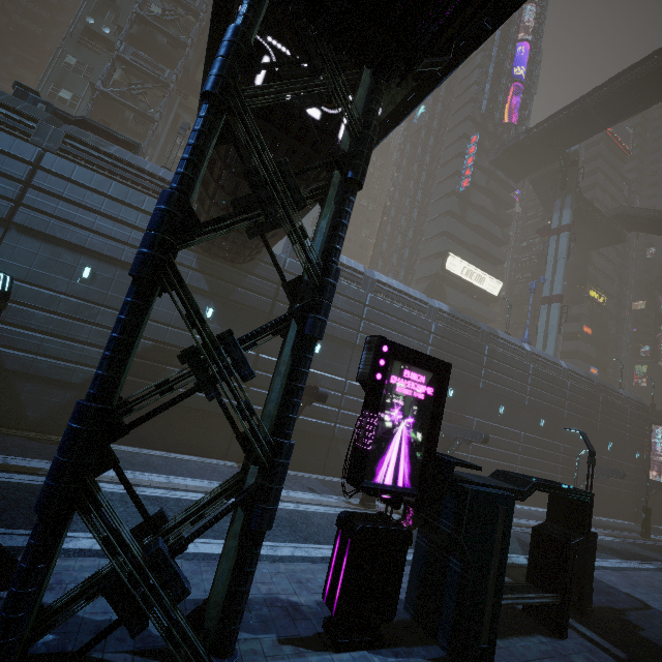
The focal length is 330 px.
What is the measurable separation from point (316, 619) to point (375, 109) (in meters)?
10.5

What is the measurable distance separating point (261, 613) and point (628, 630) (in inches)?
462

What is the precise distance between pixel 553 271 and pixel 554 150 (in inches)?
602

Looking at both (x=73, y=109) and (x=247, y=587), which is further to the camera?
(x=73, y=109)

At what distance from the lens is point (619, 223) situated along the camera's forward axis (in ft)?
158

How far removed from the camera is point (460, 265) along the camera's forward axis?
42125mm

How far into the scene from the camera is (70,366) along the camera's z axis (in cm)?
1479

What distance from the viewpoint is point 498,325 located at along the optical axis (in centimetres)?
5878

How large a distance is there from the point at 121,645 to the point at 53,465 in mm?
3596

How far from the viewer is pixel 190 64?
30422 mm

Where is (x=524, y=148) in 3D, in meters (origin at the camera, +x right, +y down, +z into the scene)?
(24.87, -23.41, 42.44)

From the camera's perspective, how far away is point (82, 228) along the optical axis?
15445 mm

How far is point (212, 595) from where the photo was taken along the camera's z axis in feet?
17.5

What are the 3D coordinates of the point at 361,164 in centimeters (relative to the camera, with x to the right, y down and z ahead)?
(56, -305, 609)

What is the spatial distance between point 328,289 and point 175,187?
2705 millimetres

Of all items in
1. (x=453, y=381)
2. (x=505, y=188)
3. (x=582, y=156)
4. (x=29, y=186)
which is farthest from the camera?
(x=582, y=156)

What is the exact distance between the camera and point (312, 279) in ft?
18.7

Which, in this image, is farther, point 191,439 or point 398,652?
point 191,439

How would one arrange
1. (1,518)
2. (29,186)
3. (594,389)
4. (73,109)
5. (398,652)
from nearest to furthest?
1. (398,652)
2. (1,518)
3. (29,186)
4. (73,109)
5. (594,389)

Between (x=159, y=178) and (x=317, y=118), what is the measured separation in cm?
1351

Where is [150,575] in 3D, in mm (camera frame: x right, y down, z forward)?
(-2324, 3150, 4262)

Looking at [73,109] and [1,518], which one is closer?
[1,518]

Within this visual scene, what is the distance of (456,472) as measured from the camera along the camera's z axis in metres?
8.53
